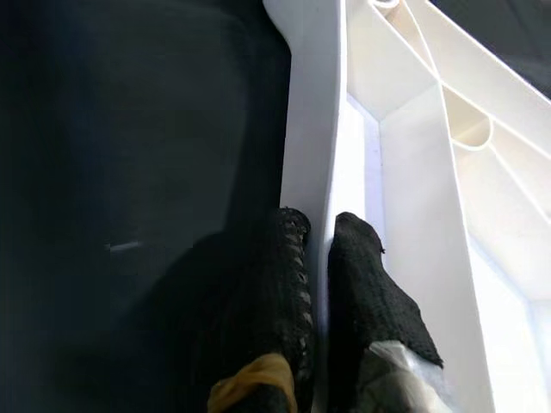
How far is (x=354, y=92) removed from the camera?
171mm

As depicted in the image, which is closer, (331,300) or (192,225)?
(331,300)

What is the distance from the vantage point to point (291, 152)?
0.112m

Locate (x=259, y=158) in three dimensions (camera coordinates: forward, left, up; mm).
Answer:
(130, 6, 16)

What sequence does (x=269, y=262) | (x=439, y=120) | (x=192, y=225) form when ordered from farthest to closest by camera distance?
(x=439, y=120) → (x=192, y=225) → (x=269, y=262)

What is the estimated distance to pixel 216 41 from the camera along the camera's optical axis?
0.459 feet

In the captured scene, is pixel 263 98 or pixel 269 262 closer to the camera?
pixel 269 262

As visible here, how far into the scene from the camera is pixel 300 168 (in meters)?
0.106

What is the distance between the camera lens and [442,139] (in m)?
0.149

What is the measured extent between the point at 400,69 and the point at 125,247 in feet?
0.469

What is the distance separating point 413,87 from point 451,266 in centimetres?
9.0

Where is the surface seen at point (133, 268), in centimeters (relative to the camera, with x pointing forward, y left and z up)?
(9.2, 3.7, -1.7)

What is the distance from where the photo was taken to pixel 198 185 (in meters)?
0.112

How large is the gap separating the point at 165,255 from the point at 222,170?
0.036 m

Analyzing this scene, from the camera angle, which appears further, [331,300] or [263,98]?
[263,98]

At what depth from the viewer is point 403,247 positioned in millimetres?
143

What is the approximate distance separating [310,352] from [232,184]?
0.236 ft

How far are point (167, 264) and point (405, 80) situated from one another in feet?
0.452

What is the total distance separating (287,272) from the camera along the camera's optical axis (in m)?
0.065

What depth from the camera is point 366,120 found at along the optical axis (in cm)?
17.4

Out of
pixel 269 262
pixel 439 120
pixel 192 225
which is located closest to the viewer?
pixel 269 262

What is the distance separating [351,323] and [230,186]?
0.228 feet

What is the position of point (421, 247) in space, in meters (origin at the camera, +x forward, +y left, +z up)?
(0.137, -0.057, -0.017)
